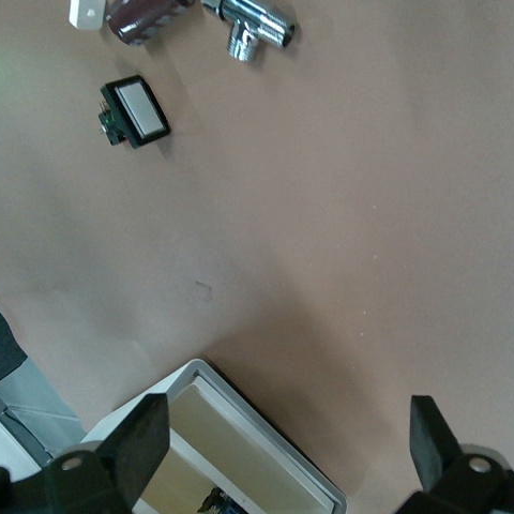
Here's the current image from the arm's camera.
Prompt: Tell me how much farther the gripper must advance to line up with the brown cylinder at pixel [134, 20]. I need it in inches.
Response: Approximately 5.4 inches.

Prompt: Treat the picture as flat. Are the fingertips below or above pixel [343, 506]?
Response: Above.

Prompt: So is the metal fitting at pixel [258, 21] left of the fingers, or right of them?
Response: Left.

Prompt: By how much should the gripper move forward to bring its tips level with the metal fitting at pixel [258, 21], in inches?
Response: Approximately 4.3 inches.

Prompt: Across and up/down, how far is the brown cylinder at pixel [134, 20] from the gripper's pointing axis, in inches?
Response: 4.5 inches left / 8.5 inches up.

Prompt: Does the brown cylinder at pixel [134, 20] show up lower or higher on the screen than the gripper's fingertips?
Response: Higher.

